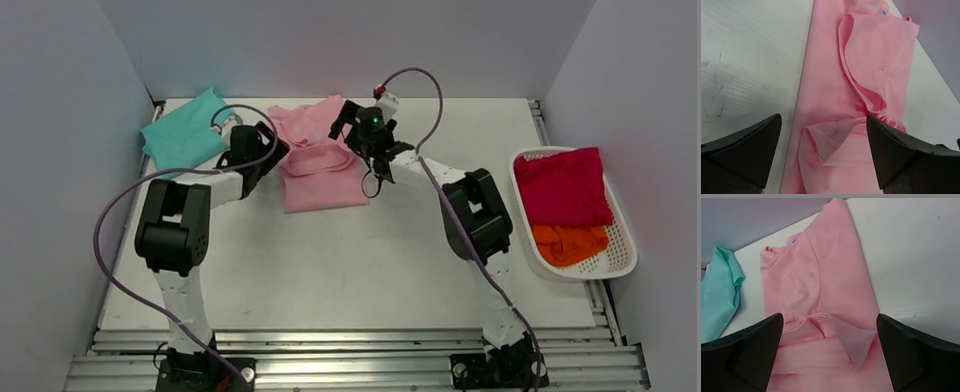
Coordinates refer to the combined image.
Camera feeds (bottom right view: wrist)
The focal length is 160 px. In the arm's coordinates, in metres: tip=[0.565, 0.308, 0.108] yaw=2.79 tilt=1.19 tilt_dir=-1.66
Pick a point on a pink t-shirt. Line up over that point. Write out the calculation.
Pink t-shirt: at (822, 278)
Spot straight below the gripper: (862, 321)
Offset right in the picture ~ -0.068 m
Offset up in the picture ~ 0.074 m
Picture right, in the arm's axes = (cos(yaw), sin(yaw)) = (cos(2.79), sin(2.79)) = (-0.939, 0.344)
Picture up, in the arm's axes = (-sin(yaw), cos(yaw)) = (-0.344, -0.939)
Move = offset right * picture right + offset up * picture up = -0.068 * (-0.939, 0.344) + 0.074 * (-0.344, -0.939) = (0.038, -0.093) m
New position = tip + move = (0.565, 0.308) + (0.038, -0.093) = (0.603, 0.215) m
Distance to move = sqrt(0.038**2 + (-0.093)**2) = 0.100 m
Lined up before the move (within 0.02 m)? 0.100 >= 0.02, so no
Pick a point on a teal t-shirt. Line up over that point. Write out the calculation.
Teal t-shirt: at (719, 294)
Spot straight below the gripper: (862, 321)
Offset right in the picture ~ -0.357 m
Offset up in the picture ~ 0.076 m
Picture right, in the arm's axes = (cos(yaw), sin(yaw)) = (cos(2.79), sin(2.79)) = (-0.939, 0.344)
Picture up, in the arm's axes = (-sin(yaw), cos(yaw)) = (-0.344, -0.939)
Move = offset right * picture right + offset up * picture up = -0.357 * (-0.939, 0.344) + 0.076 * (-0.344, -0.939) = (0.309, -0.194) m
New position = tip + move = (0.565, 0.308) + (0.309, -0.194) = (0.874, 0.114) m
Distance to move = sqrt(0.309**2 + (-0.194)**2) = 0.365 m
Lined up before the move (within 0.02 m)? 0.365 >= 0.02, so no
